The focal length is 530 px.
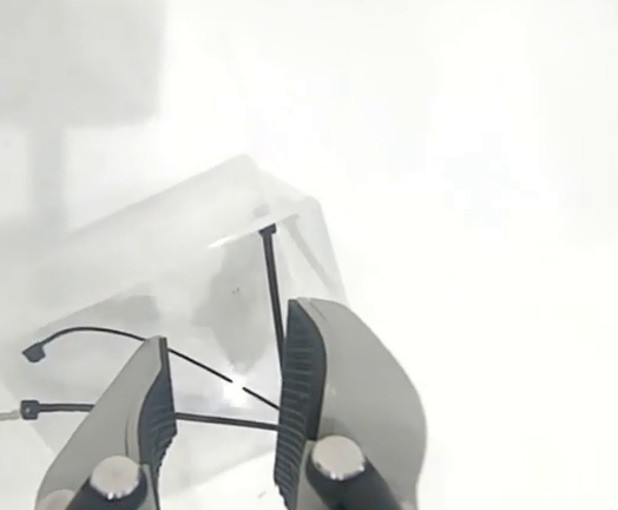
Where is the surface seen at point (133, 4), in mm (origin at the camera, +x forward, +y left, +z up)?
(121, 40, 54)

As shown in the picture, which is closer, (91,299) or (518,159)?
(91,299)

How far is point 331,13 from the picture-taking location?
0.137 meters

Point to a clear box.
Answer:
[136,253]

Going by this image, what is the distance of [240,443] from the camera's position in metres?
0.163

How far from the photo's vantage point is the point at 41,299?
13.0cm

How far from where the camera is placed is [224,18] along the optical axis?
129mm

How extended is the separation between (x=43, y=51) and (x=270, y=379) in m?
0.105

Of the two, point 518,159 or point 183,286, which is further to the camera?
point 518,159

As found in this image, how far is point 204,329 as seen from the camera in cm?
14.8

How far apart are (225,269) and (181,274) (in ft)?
0.041

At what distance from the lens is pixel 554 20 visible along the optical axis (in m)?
0.156

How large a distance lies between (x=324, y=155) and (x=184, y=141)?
0.037 meters

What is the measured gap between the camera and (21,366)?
0.434ft

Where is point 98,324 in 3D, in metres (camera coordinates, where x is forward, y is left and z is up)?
(0.137, 0.058, -0.019)

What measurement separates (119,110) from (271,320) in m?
0.069

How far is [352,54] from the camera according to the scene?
0.462 ft
